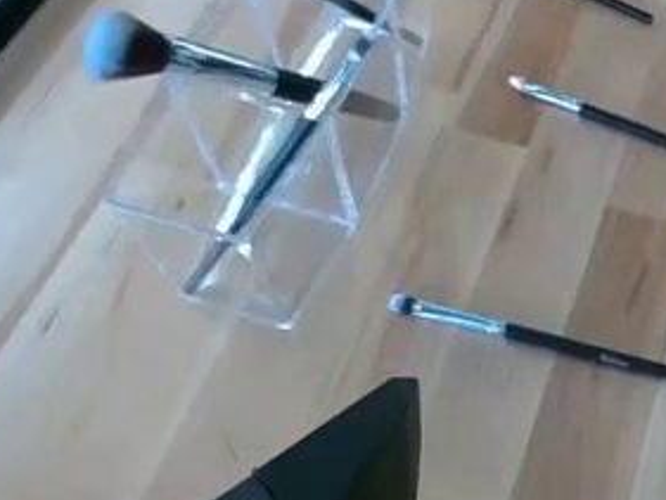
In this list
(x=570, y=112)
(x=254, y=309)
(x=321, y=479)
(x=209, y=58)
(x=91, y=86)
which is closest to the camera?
(x=321, y=479)

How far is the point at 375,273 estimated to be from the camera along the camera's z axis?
1.131ft

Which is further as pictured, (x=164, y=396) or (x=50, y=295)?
(x=50, y=295)

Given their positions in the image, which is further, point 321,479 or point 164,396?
point 164,396

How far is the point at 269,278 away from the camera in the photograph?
35.2cm

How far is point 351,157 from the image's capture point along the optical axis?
14.86 inches

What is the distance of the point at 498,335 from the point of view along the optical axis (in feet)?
1.048

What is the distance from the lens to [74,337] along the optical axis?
0.354m

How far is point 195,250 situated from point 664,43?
25.8 centimetres

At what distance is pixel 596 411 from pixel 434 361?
70mm

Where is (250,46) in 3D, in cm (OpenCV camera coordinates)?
(-4.0, -10.5, 42.3)

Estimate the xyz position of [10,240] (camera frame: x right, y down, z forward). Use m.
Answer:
(-0.141, -0.003, 0.385)

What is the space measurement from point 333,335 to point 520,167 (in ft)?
0.392

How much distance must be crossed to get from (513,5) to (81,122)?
0.227 metres

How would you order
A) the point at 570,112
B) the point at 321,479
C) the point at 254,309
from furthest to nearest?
the point at 570,112
the point at 254,309
the point at 321,479

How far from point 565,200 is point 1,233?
0.257 meters

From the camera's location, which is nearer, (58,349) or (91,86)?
(58,349)

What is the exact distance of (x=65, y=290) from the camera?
0.367m

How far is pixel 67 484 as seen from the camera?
0.322m

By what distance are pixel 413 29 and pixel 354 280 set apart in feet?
0.494

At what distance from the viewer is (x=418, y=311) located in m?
0.331

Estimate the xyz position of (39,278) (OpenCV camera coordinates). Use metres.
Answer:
(-0.125, 0.013, 0.372)

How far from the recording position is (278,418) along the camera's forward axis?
1.050 feet
